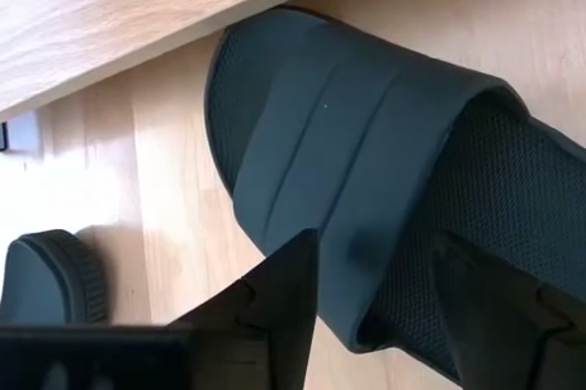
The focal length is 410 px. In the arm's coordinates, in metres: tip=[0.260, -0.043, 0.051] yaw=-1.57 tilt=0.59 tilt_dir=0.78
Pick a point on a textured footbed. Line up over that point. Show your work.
Textured footbed: at (568, 219)
Spot straight below the gripper: (381, 245)
Offset right in the image ≈ 0.051 m
Offset up in the image ≈ 0.007 m
Image right, in the arm's axes = (cos(yaw), sin(yaw)) = (cos(-1.57), sin(-1.57)) = (0.001, -1.000)
Image up, in the arm's axes = (-sin(yaw), cos(yaw)) = (1.000, 0.001)
Move = offset right · image right + offset up · image up = 0.051 · (0.001, -1.000) + 0.007 · (1.000, 0.001) = (0.007, -0.051) m
Goal = tip + move = (0.260, -0.043) + (0.007, -0.051) = (0.267, -0.094) m
Distance to move = √(0.007² + (-0.051)²) = 0.051 m
Lined up before the move (within 0.02 m)? 0.051 ≥ 0.02, so no
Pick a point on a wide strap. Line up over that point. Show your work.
Wide strap: at (365, 103)
Spot straight below the gripper: (381, 245)
Offset right in the image ≈ -0.005 m
Offset up in the image ≈ 0.043 m
Image right, in the arm's axes = (cos(yaw), sin(yaw)) = (cos(-1.57), sin(-1.57)) = (0.001, -1.000)
Image up, in the arm's axes = (-sin(yaw), cos(yaw)) = (1.000, 0.001)
Move = offset right · image right + offset up · image up = -0.005 · (0.001, -1.000) + 0.043 · (1.000, 0.001) = (0.043, 0.005) m
Goal = tip + move = (0.260, -0.043) + (0.043, 0.005) = (0.303, -0.038) m
Distance to move = √(0.043² + 0.005²) = 0.043 m
Lined up before the move (within 0.02 m)? 0.043 ≥ 0.02, so no
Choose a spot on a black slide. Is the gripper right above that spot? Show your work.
Black slide: at (55, 285)
Spot straight below the gripper: (381, 245)
Offset right in the image ≈ -0.215 m
Offset up in the image ≈ -0.037 m
Image right, in the arm's axes = (cos(yaw), sin(yaw)) = (cos(-1.57), sin(-1.57)) = (0.001, -1.000)
Image up, in the arm's axes = (-sin(yaw), cos(yaw)) = (1.000, 0.001)
Move = offset right · image right + offset up · image up = -0.215 · (0.001, -1.000) + (-0.037) · (1.000, 0.001) = (-0.037, 0.215) m
Goal = tip + move = (0.260, -0.043) + (-0.037, 0.215) = (0.223, 0.172) m
Distance to move = √((-0.037)² + 0.215²) = 0.218 m
Lined up (within 0.02 m)? 0.218 ≥ 0.02, so no
